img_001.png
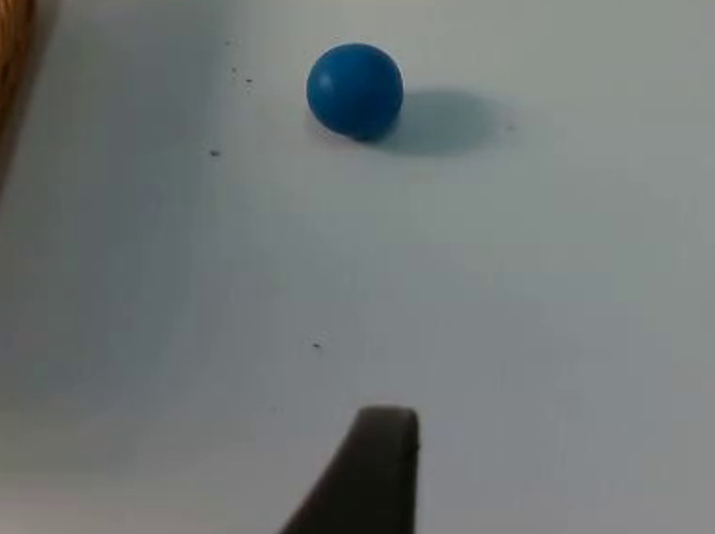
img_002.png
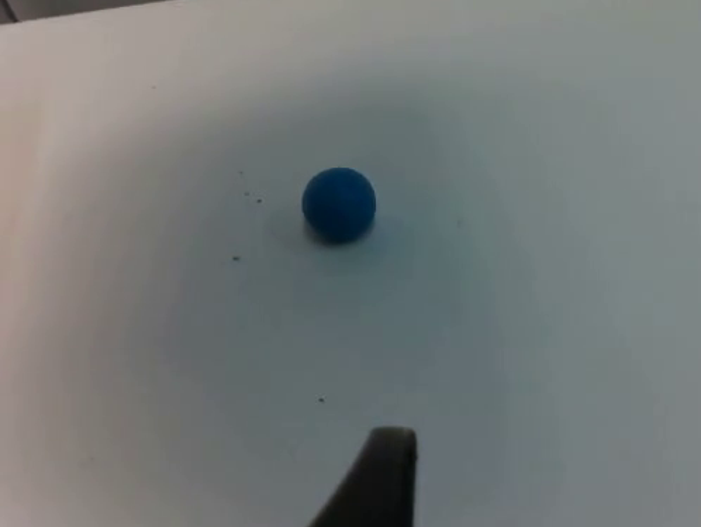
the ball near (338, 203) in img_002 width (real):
0.044 meters
